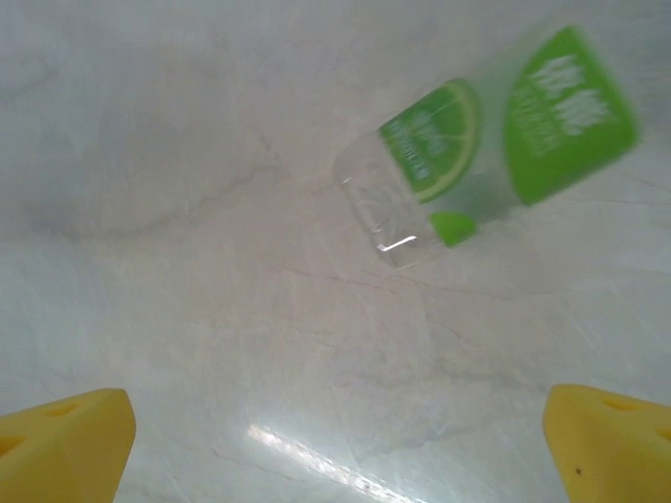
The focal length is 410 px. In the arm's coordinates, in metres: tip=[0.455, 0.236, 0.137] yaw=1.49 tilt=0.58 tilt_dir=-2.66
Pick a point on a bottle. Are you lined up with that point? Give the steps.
Bottle: pixel (550, 110)
Going straight down, the gripper lands at: (416, 326)
Error right in the image ~ 0.055 m
Error up in the image ~ 0.081 m
Image right, in the arm's axes = (cos(yaw), sin(yaw)) = (cos(1.49), sin(1.49)) = (0.081, 0.997)
Image up, in the arm's axes = (-sin(yaw), cos(yaw)) = (-0.997, 0.081)
Move = error right * image right + error up * image up = 0.055 * (0.081, 0.997) + 0.081 * (-0.997, 0.081) = (-0.076, 0.061) m
Goal = tip + move = (0.455, 0.236) + (-0.076, 0.061) = (0.379, 0.297) m
Length of the move = sqrt((-0.076)**2 + 0.061**2) = 0.097 m
Lined up (within 0.02 m)? 0.097 >= 0.02, so no
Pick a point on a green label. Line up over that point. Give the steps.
Green label: pixel (569, 119)
Going straight down, the gripper lands at: (416, 326)
Error right in the image ~ 0.060 m
Error up in the image ~ 0.077 m
Image right, in the arm's axes = (cos(yaw), sin(yaw)) = (cos(1.49), sin(1.49)) = (0.081, 0.997)
Image up, in the arm's axes = (-sin(yaw), cos(yaw)) = (-0.997, 0.081)
Move = error right * image right + error up * image up = 0.060 * (0.081, 0.997) + 0.077 * (-0.997, 0.081) = (-0.072, 0.066) m
Goal = tip + move = (0.455, 0.236) + (-0.072, 0.066) = (0.383, 0.302) m
Length of the move = sqrt((-0.072)**2 + 0.066**2) = 0.098 m
Already lined up (within 0.02 m)? 0.098 >= 0.02, so no
